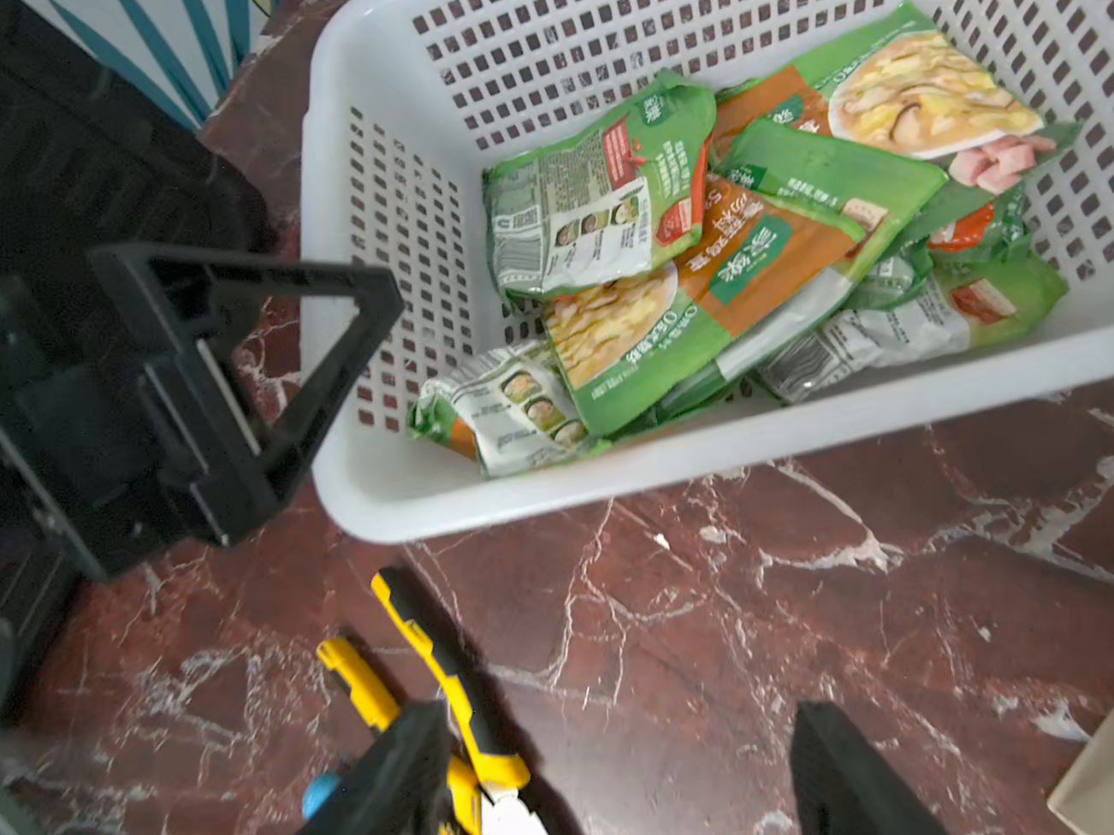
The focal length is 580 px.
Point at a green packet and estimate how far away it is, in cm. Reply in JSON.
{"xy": [592, 206], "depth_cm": 32.6}
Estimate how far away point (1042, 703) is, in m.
0.24
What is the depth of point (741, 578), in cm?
27.9
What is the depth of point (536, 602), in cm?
30.0
